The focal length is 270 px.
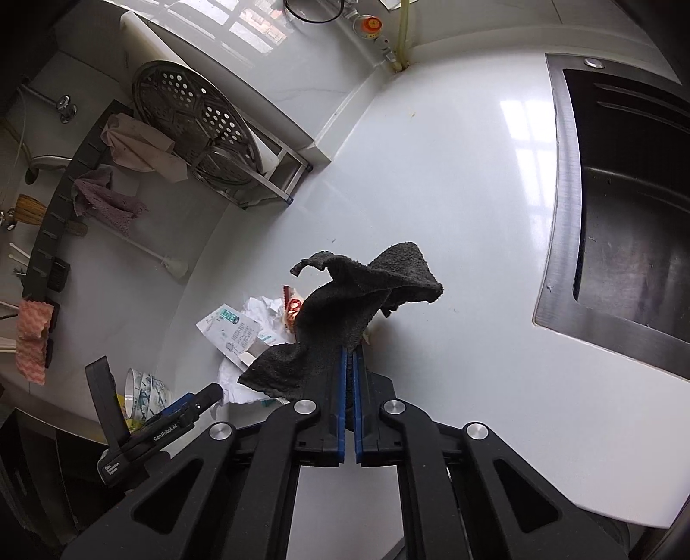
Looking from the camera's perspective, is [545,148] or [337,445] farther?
[545,148]

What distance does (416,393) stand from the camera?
0.172m

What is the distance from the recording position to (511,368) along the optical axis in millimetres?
138

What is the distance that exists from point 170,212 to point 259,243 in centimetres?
24.9

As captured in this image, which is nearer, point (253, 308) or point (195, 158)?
point (253, 308)

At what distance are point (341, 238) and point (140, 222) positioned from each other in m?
0.452

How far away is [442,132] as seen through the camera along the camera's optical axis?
10.14 inches

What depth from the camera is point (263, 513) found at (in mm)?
39

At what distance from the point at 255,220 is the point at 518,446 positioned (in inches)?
20.48

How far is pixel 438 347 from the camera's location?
6.93 inches

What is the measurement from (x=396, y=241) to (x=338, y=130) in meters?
0.268

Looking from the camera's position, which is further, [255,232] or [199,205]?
[199,205]

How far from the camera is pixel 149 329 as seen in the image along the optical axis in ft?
1.575

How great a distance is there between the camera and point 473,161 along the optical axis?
215 millimetres

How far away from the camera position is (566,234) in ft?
0.453

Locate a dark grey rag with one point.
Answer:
[358,310]

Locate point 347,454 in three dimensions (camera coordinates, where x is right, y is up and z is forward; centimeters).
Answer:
(0.1, -12.8, 18.2)

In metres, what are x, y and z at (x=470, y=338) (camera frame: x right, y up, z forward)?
(0.084, -0.031, 0.163)
